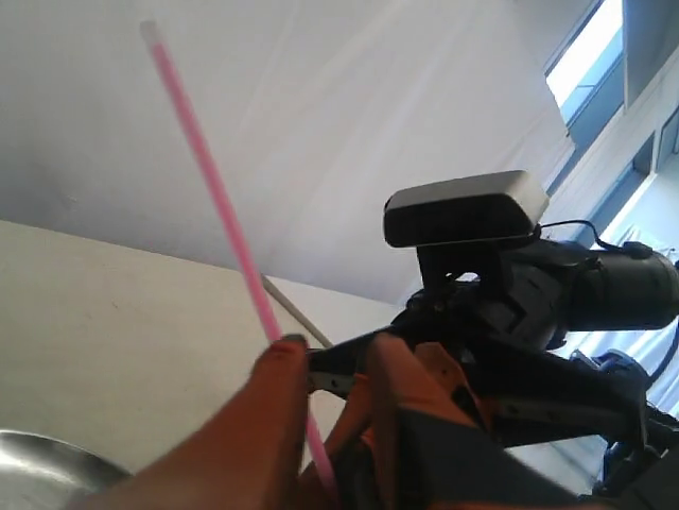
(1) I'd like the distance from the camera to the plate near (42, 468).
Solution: ~0.401 m
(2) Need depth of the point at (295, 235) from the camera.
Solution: ~1.319 m
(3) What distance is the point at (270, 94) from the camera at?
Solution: ~1.029 m
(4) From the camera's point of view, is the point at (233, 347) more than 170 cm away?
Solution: No
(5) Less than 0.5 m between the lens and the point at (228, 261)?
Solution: No
